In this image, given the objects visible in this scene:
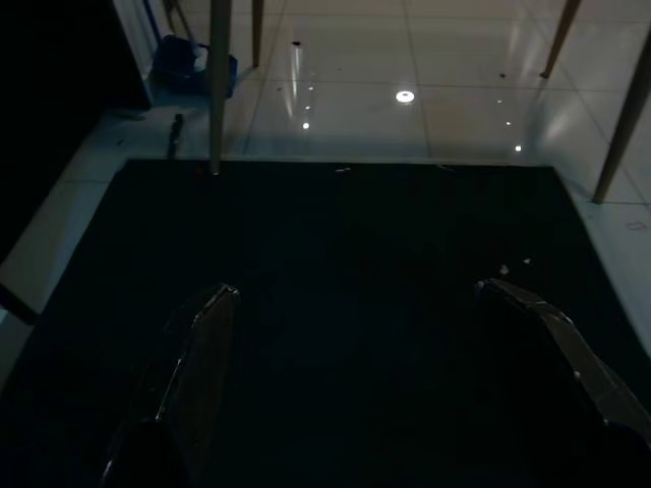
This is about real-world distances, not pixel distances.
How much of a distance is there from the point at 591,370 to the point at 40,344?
1.094 metres

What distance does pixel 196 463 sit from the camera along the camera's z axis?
77 millimetres

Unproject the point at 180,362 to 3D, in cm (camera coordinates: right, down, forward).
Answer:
(-2.7, 2.2, 7.4)

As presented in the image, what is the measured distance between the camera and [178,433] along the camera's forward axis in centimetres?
7.1

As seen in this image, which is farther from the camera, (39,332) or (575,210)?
(575,210)

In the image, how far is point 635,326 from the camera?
930 mm

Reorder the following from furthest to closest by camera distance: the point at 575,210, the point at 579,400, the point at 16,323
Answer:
the point at 575,210 > the point at 16,323 > the point at 579,400

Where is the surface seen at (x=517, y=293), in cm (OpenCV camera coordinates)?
(4.2, 1.2, 9.3)

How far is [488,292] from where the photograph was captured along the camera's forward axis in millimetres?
102

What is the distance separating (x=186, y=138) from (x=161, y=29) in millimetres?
467

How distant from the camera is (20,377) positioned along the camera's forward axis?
86.6cm

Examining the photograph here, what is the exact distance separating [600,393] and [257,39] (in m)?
1.660

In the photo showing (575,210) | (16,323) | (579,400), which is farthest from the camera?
(575,210)

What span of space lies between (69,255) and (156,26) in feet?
2.807

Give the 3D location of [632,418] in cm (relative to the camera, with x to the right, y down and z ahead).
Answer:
(4.6, 2.7, 6.3)

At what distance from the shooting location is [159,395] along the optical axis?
0.068 meters

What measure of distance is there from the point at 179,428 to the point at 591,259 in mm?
1179

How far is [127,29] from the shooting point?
126.2 centimetres

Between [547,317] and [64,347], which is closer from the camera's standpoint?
[547,317]

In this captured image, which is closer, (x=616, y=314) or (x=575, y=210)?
(x=616, y=314)

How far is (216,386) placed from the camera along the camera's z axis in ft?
0.301

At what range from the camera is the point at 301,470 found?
0.767 m
